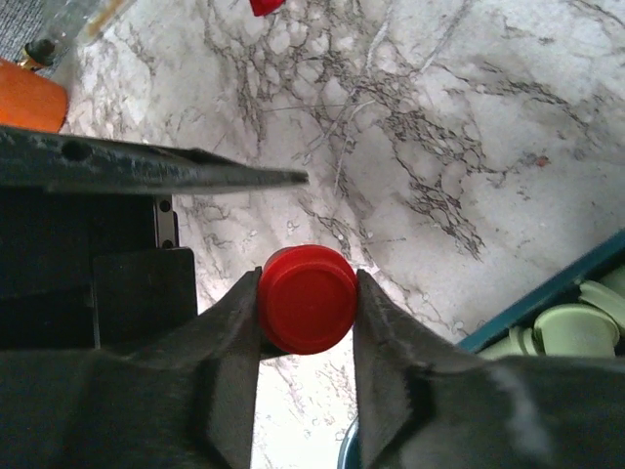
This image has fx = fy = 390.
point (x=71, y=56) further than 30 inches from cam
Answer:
No
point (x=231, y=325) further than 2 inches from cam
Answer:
Yes
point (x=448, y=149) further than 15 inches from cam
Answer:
No
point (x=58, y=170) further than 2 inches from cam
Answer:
Yes
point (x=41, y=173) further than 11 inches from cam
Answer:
No
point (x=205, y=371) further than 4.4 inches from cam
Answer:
No
